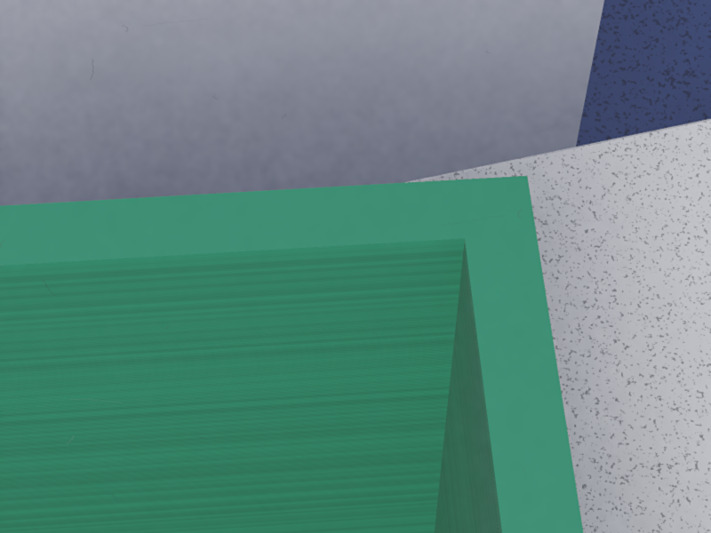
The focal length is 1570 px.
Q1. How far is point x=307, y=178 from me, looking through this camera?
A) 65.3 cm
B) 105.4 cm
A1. B

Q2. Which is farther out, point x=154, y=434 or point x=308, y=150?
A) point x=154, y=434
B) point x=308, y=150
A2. B

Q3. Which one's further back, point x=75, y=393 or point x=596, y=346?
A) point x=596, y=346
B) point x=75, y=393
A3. A

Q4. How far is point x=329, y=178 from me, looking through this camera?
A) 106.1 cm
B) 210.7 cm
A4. A

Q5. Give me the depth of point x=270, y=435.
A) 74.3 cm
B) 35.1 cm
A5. B

